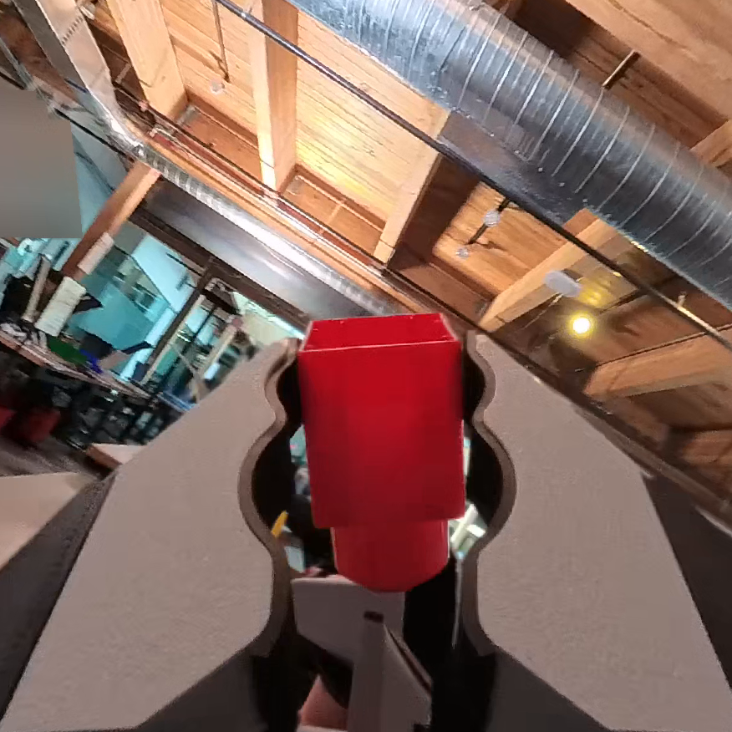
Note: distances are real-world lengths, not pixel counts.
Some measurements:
- how far between point (x=605, y=717) and point (x=622, y=24)
Reply in plain English.
- Estimated: 270.7 centimeters.
- distance camera point (x=429, y=617)
Reply in plain English.
- About 18.7 centimeters from the camera.
- Tell me the distance from the viewpoint to point (x=150, y=540). Reply in plain English.
- Roughly 8.4 centimeters.
